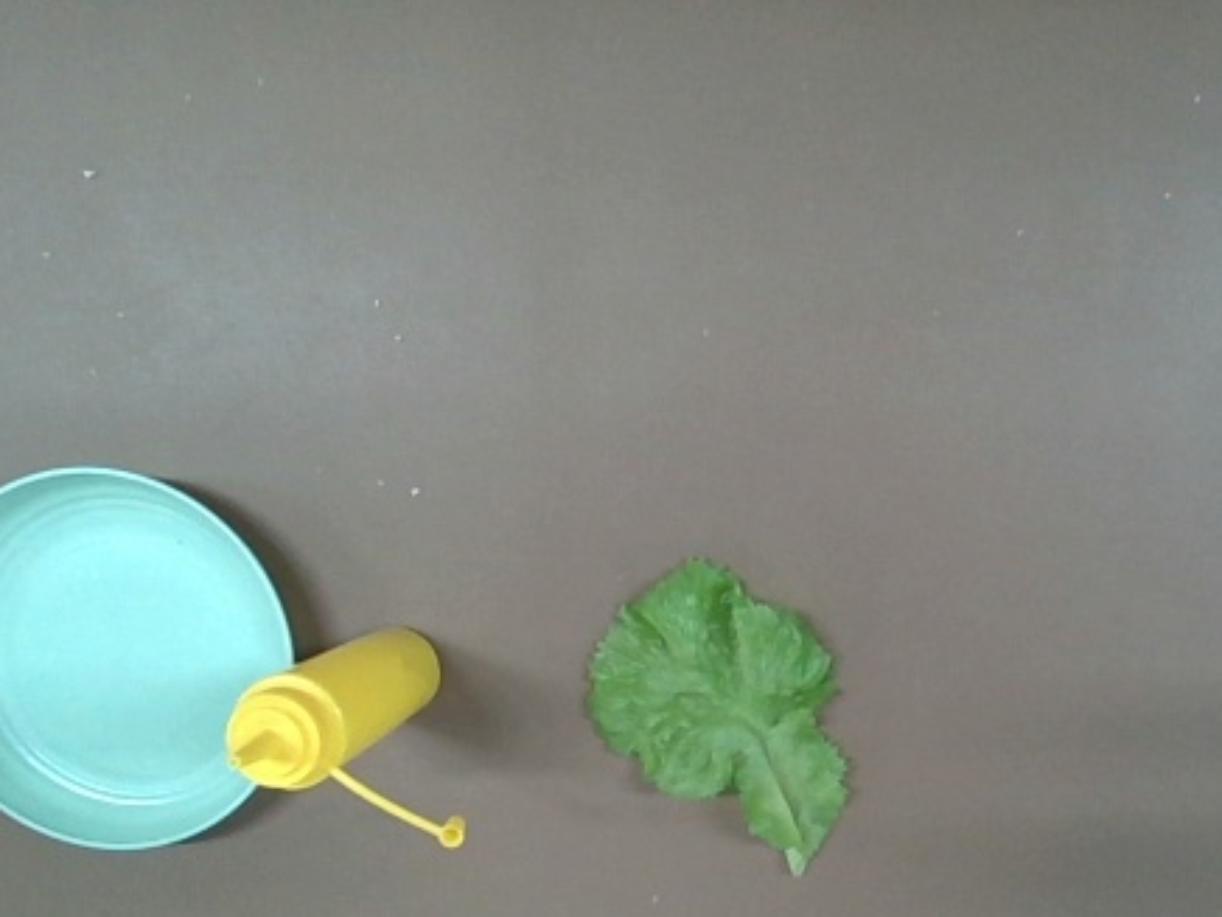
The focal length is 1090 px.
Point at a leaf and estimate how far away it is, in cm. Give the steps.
Location: (707, 682)
Edges: (612, 629), (845, 774)
Apparent size = √((845 - 612)² + (774 - 629)²) = 274 px
True size ≈ 14.2 cm
Depth = focal length · true size / apparent size = 1090 · 14.2 / 274 = 56.5 cm
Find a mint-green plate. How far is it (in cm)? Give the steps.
Location: (99, 621)
Edges: (42, 830), (148, 481)
Apparent size = √((148 - 42)² + (830 - 481)²) = 365 px
True size ≈ 19.5 cm
Depth = focal length · true size / apparent size = 1090 · 19.5 / 365 = 58.2 cm
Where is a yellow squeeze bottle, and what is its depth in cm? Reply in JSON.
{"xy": [315, 713], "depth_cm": 41.8}
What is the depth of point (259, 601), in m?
0.555
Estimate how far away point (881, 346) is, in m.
0.536
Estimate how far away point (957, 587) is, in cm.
55.2
